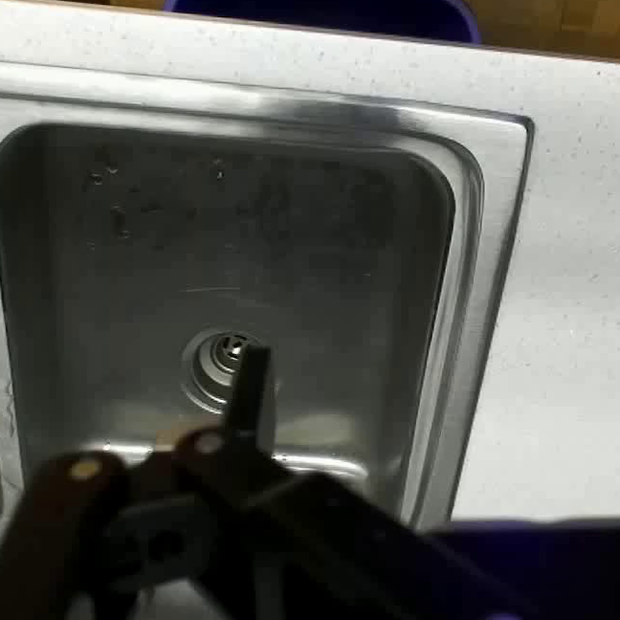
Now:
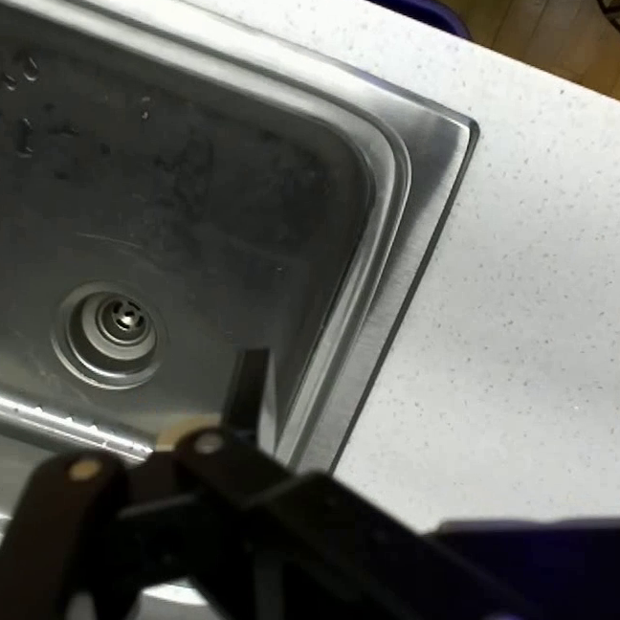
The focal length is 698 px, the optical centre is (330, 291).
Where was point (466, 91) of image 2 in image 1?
[515, 94]
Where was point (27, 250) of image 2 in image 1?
[143, 316]
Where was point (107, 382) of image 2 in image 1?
hidden
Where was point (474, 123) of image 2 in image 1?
[527, 120]
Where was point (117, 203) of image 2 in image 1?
[211, 256]
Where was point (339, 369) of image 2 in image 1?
[454, 353]
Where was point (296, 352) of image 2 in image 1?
[405, 345]
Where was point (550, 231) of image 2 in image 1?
[613, 191]
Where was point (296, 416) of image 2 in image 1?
[425, 401]
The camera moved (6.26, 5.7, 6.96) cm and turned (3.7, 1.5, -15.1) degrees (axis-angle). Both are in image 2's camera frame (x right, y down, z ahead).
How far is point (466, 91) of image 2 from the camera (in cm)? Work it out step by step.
Match in image 1: (515, 94)
Lens distortion: small
Corrected for the turn = (515, 94) rotated by (-3.7, -1.5, 15.1) degrees = (531, 194)
Shift in y = 194 - 91 = 103 px
Pixels from centre = 194 - 291 = -97 px
Depth = (focal length * move down - pixels from centre * move ahead) / shift = (698 * 5.7 - (-97) * 6.96) / 103 = (3978.6 - (-675.12)) / 103 = 4653.72 / 103 = 45.2 cm
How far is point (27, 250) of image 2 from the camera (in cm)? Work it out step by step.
Match in image 1: (143, 316)
Lens distortion: small
Corrected for the turn = (143, 316) rotated by (-3.7, -1.5, 15.1) degrees = (117, 309)
Shift in x = 117 - 27 = 90 px
Pixels from centre = 117 - 330 = -213 px
Depth = (focal length * move right - pixels from centre * move ahead) / shift = (698 * 6.26 - (-213) * 6.96) / 90 = (4369.48 - (-1482.48)) / 90 = 5851.96 / 90 = 65.0 cm
